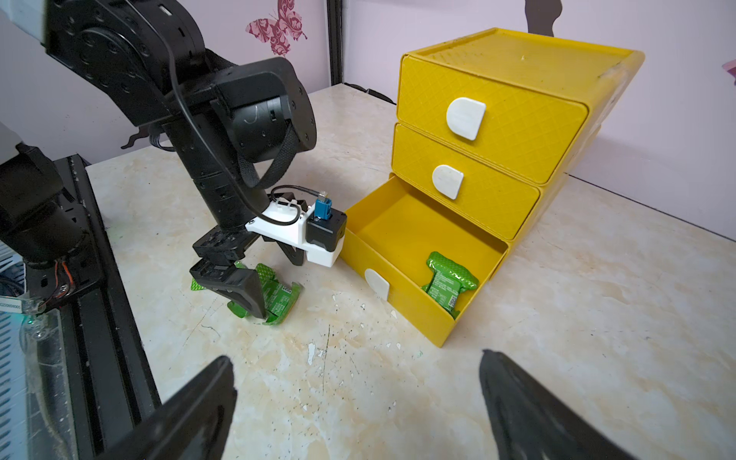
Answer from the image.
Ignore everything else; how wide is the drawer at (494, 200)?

Approximately 6.6 centimeters.

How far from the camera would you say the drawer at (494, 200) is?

Approximately 28.5 centimeters.

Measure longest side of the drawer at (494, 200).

Approximately 18.5 centimeters.

